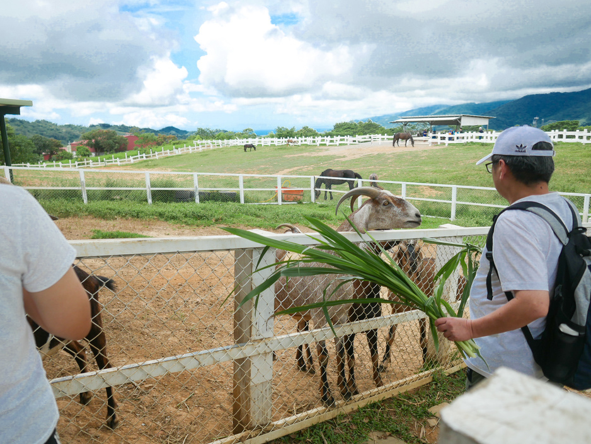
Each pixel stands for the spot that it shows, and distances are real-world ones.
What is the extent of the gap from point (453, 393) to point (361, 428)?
3.56 feet

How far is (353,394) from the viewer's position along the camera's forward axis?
3.37 m

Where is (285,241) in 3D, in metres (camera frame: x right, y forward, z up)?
(-0.06, 2.21, -0.11)

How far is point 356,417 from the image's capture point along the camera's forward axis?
3050mm

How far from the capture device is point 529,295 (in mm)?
1543

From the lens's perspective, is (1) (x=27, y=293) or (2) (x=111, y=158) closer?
(1) (x=27, y=293)

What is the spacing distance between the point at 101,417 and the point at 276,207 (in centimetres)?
1170

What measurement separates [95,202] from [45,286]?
13869 millimetres

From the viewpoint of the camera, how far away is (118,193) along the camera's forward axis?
14977 mm

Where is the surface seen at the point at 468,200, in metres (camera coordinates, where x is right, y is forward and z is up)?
(7.37, 16.87, 0.90)

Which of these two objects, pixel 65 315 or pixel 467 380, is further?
pixel 467 380

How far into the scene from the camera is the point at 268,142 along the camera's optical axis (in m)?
48.2

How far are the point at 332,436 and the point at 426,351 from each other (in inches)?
61.3

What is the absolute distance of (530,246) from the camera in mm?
1571

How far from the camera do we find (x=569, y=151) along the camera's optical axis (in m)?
26.3

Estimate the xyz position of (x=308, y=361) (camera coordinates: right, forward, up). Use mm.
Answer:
(136, 4174, -1484)

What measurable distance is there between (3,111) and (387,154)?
2798 centimetres

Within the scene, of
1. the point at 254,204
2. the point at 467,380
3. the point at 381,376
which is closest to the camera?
the point at 467,380

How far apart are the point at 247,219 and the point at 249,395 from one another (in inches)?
378

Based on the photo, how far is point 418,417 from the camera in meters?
3.16

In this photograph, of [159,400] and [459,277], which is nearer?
[159,400]

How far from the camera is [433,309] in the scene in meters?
2.02

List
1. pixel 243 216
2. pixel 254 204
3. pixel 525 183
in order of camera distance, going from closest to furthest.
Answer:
pixel 525 183
pixel 243 216
pixel 254 204
